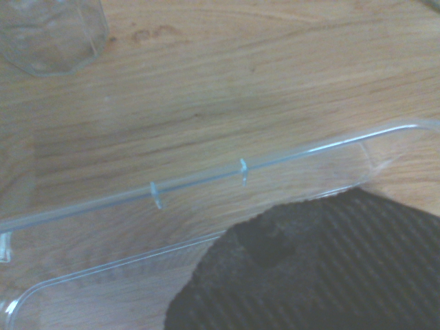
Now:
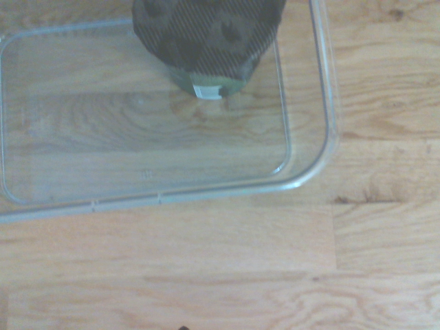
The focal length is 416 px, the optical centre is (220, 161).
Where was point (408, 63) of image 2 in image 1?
out of view
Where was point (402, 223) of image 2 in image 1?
out of view
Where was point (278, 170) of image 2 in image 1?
out of view
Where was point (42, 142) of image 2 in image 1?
out of view
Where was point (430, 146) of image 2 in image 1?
out of view
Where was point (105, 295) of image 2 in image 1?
out of view
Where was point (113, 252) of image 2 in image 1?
out of view
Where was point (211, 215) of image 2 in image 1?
out of view
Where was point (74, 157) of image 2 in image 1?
out of view
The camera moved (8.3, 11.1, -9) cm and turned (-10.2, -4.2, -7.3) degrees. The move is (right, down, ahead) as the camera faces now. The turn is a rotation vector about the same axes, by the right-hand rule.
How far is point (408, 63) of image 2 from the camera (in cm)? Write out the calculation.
Same point in image 1: out of view, so can't triangulate
Depth by eye ≈ 33.6 cm
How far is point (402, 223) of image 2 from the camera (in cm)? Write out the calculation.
Same point in image 1: out of view, so can't triangulate
Depth by eye ≈ 32.1 cm
